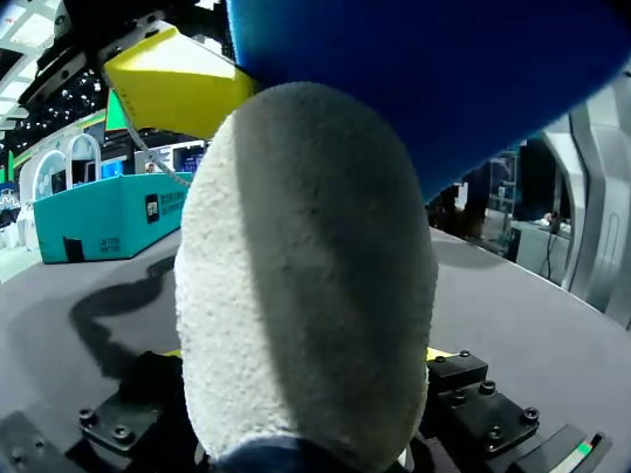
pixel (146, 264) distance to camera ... 12.4 inches.
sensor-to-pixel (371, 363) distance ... 1.7 inches.
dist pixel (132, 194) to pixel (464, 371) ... 18.6 inches.
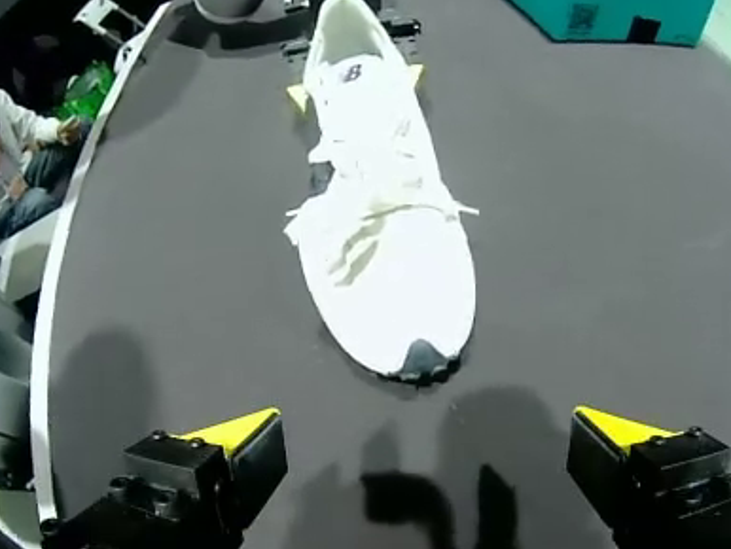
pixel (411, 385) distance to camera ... 9.5 inches.
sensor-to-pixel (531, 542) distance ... 7.2 inches.
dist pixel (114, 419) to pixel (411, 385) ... 9.3 inches.
